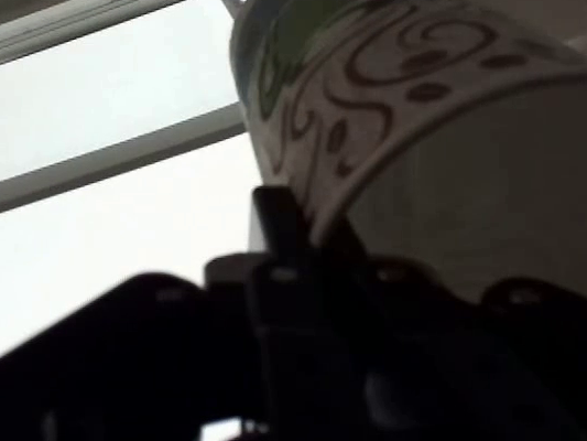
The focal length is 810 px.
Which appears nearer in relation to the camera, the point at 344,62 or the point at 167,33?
the point at 344,62

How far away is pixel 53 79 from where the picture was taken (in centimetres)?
161.3

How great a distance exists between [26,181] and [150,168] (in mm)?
203

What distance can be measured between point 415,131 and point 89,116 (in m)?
1.274

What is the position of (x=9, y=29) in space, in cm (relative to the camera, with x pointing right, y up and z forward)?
(-68.3, 46.1, 184.8)

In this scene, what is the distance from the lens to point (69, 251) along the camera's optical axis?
3.077ft

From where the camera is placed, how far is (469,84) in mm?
141

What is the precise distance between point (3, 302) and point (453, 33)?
2.635 ft

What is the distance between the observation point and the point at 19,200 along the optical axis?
1098mm

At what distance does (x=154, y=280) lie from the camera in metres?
0.121

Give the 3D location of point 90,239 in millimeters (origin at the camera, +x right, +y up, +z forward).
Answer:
(-243, -25, 954)

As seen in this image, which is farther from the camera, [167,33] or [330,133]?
[167,33]

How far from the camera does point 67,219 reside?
100.9 cm

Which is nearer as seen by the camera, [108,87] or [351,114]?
[351,114]

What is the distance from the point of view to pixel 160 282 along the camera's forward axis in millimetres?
120

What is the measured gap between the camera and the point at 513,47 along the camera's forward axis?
0.153 m

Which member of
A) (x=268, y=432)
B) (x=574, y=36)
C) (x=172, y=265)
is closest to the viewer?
(x=268, y=432)

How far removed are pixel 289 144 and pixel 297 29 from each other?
3.7 cm

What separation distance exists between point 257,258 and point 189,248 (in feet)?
2.453

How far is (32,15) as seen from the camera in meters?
1.859

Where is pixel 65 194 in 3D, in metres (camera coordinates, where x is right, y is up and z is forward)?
(-0.312, 0.034, 1.079)

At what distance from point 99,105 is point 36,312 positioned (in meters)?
0.636

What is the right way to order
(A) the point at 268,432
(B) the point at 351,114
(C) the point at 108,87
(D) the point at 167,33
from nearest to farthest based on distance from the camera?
(A) the point at 268,432 → (B) the point at 351,114 → (C) the point at 108,87 → (D) the point at 167,33
